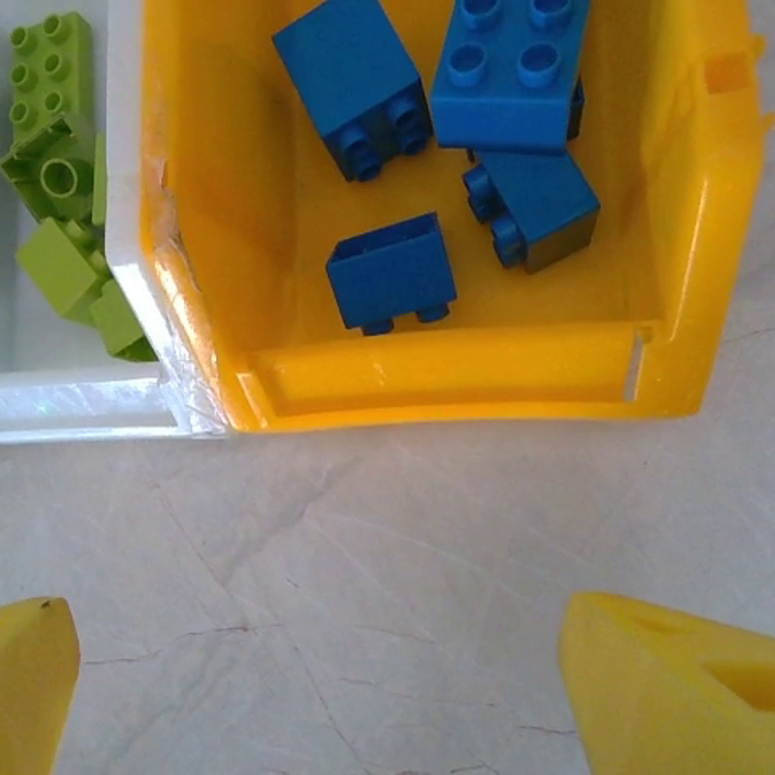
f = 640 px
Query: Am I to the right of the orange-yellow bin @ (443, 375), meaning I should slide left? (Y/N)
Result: N.
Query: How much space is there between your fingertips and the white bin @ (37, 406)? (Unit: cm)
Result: 14.0cm.
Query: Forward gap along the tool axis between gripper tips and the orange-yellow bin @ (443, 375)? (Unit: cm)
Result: 7.5cm.
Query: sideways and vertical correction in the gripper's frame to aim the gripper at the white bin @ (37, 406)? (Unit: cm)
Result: 8.6cm to the left / 2.0cm down.
